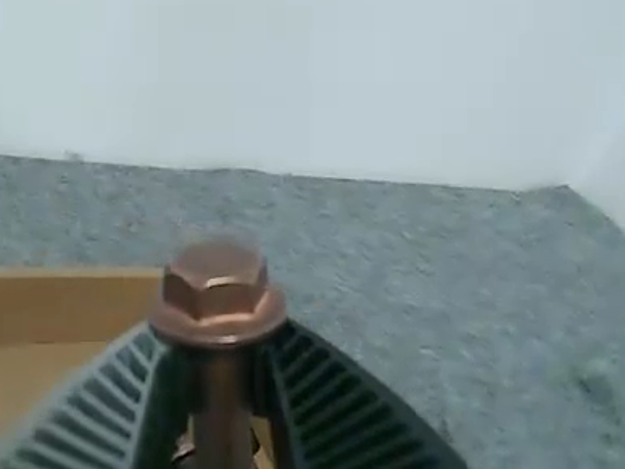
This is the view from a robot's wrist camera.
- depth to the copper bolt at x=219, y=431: 0.12 metres
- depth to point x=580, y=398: 0.46 metres
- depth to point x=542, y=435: 0.41 metres
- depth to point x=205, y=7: 0.42 metres
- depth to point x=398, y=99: 0.55 metres
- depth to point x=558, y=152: 0.70 metres
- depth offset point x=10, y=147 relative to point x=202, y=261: 0.31 metres
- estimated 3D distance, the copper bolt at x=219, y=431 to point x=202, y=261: 0.03 metres
